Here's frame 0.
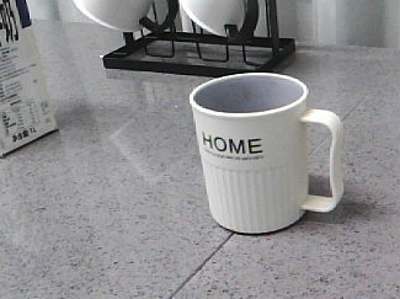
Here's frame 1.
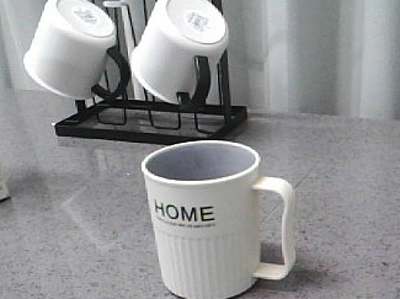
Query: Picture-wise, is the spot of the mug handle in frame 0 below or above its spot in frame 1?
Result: Above.
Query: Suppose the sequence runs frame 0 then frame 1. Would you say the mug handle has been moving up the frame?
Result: No.
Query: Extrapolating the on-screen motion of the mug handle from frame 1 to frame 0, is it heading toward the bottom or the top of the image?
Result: The top.
